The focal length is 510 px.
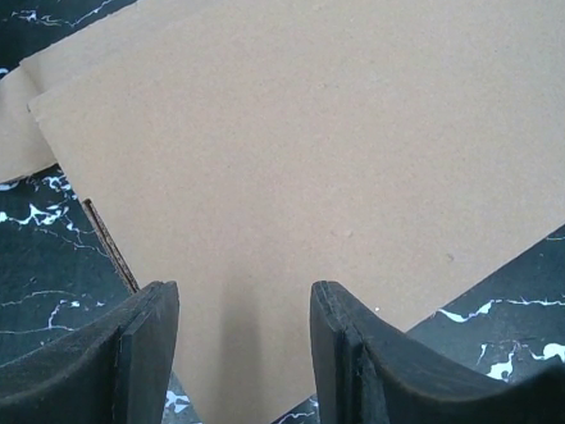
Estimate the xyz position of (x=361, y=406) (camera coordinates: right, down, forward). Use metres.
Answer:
(0.014, 0.035, 0.089)

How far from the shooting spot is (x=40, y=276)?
0.27m

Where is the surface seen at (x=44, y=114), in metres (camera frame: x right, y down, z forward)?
(-0.111, -0.045, 0.232)

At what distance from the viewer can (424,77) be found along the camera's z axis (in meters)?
0.24

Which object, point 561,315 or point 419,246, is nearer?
point 419,246

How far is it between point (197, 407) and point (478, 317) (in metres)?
0.15

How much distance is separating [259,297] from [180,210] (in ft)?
0.17

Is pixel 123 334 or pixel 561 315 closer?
pixel 123 334

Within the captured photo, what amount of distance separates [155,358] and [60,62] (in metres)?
0.22

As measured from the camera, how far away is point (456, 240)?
21.0cm

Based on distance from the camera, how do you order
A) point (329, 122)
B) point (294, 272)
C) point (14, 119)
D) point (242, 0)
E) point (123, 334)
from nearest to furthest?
point (123, 334), point (294, 272), point (329, 122), point (242, 0), point (14, 119)

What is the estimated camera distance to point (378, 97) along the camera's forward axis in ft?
0.77

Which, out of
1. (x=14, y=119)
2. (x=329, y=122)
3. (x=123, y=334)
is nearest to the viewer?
(x=123, y=334)

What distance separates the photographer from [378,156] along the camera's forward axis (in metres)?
0.22

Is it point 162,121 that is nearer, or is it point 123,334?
point 123,334

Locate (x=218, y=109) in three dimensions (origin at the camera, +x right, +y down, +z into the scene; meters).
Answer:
(-0.029, -0.047, 0.232)

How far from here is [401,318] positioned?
199mm

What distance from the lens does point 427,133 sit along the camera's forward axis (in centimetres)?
22.7

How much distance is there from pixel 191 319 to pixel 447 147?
13.2cm

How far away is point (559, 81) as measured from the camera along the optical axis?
9.28 inches

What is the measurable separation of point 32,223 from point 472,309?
0.24 m

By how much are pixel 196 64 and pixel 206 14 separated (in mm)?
29

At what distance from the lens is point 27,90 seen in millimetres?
280
